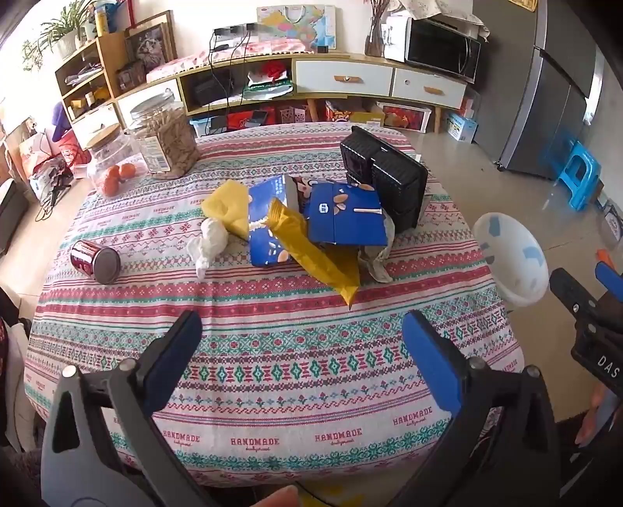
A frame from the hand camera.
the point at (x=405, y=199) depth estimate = 230 millimetres.
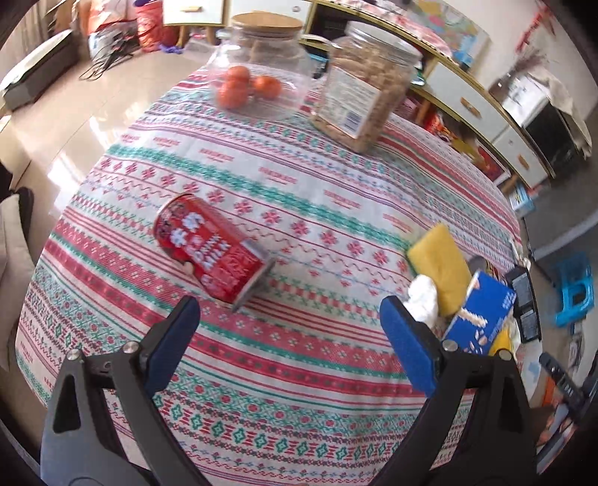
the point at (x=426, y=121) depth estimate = 891 millimetres.
